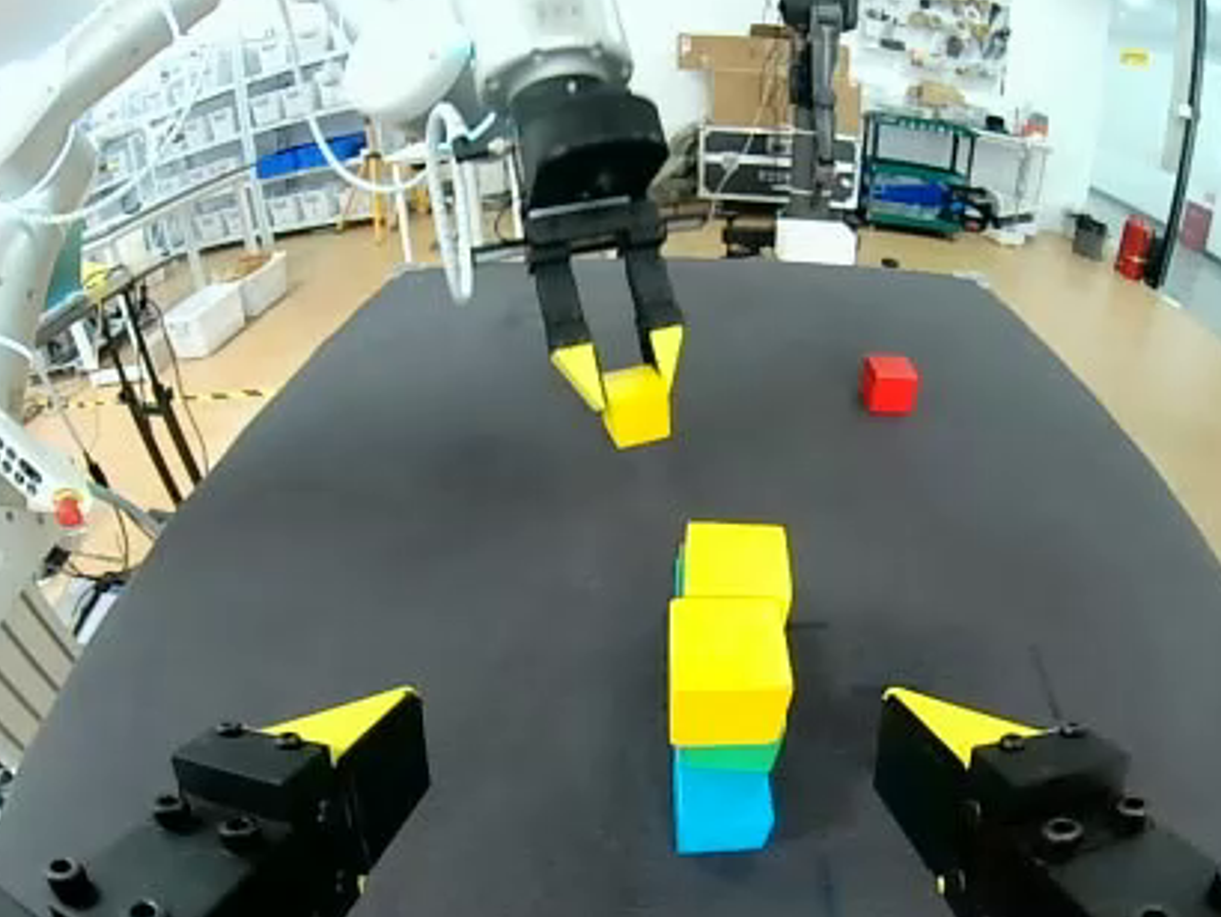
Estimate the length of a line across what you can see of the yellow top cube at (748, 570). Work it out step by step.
Real size ≈ 3.1 cm
Edges: (682, 567), (789, 573)
Size in pixels = √((789 - 682)² + (573 - 567)²) = 107 px
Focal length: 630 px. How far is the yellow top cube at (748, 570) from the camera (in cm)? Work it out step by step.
Depth = focal length · real size / size in pixels = 630 · 3.1 / 107 = 18.3 cm
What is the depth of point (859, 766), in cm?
21.4
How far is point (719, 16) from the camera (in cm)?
325.2
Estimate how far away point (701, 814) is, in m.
0.18
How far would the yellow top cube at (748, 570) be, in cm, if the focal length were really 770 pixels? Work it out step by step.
Depth = focal length · real size / size in pixels = 770 · 3.1 / 107 = 22.3 cm
